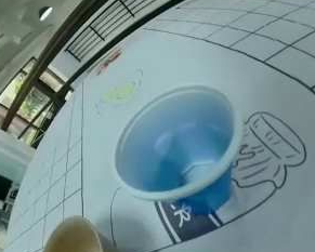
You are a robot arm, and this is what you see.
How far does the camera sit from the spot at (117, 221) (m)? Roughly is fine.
approximately 0.16 metres

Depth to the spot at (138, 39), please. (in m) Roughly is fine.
approximately 0.56 metres

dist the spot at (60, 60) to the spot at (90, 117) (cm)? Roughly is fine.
approximately 629 centimetres

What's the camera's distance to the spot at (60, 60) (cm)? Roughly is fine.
approximately 529 centimetres

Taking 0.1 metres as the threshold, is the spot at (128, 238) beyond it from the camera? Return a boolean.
true

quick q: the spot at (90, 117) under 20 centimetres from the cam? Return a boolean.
false

